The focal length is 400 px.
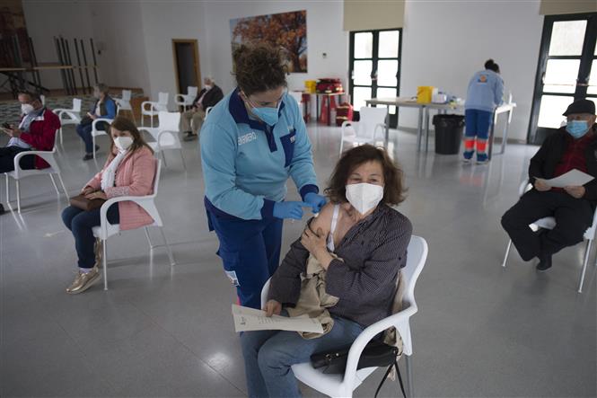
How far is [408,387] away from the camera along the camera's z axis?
5.44 feet

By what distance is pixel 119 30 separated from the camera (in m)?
11.4

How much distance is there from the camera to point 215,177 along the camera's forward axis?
155 cm

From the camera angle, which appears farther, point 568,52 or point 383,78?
point 383,78

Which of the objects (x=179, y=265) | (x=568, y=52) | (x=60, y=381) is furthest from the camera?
(x=568, y=52)

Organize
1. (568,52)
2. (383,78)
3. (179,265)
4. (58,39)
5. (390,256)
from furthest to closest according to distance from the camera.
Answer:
(58,39), (383,78), (568,52), (179,265), (390,256)

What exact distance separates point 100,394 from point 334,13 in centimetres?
897

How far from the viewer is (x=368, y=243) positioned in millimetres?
1455

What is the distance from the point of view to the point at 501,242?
324cm

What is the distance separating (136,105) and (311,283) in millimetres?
10667

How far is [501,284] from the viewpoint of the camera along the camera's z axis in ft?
8.66

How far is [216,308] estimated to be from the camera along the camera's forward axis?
2.45 m

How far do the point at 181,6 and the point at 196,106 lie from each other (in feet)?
16.1

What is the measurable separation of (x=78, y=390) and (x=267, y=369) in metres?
1.08

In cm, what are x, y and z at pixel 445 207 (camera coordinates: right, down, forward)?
(147, 9, 400)

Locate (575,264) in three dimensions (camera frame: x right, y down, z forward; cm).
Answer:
(198, 47, 288)

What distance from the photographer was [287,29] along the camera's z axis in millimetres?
10070

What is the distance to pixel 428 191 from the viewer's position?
452cm

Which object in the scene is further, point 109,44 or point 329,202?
point 109,44

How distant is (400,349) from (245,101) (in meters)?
1.09

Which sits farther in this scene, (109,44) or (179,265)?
(109,44)

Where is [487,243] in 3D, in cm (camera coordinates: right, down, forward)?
(152, 35, 323)

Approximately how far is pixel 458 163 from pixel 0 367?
5.52m
